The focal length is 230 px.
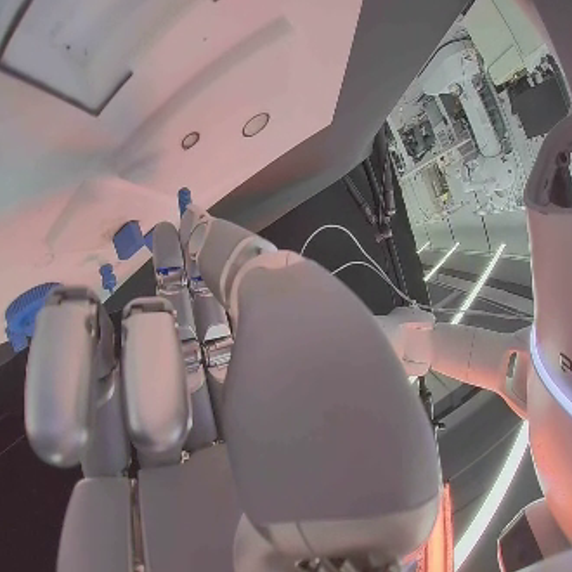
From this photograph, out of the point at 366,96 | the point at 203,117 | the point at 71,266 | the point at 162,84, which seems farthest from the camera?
the point at 366,96

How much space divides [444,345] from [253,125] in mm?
476

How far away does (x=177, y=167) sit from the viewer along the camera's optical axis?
14.1cm

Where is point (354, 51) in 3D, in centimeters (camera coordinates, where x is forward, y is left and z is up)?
(13.6, -5.3, 13.7)

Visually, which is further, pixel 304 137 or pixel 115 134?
pixel 304 137

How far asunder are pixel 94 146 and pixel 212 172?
4.31 inches

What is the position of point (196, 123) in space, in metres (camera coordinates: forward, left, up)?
(0.116, 0.049, 0.075)

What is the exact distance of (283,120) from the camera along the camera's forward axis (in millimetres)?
177

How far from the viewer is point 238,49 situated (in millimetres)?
87

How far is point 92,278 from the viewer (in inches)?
7.32

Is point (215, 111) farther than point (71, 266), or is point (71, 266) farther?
point (71, 266)

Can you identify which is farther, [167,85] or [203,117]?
[203,117]

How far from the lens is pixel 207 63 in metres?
0.08

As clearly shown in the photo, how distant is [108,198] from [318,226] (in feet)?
1.96

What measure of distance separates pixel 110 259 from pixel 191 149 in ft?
0.41

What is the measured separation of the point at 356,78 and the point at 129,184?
197 millimetres

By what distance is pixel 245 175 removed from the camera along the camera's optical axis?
239 millimetres

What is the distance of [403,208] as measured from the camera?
1328mm

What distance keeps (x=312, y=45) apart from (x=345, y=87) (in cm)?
8.5

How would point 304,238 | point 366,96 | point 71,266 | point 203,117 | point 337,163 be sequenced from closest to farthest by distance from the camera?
point 203,117
point 71,266
point 366,96
point 337,163
point 304,238

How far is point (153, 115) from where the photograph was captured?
0.09m

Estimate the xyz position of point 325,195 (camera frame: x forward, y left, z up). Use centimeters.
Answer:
(66.8, -11.6, 21.4)

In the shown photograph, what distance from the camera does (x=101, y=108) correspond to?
52 mm
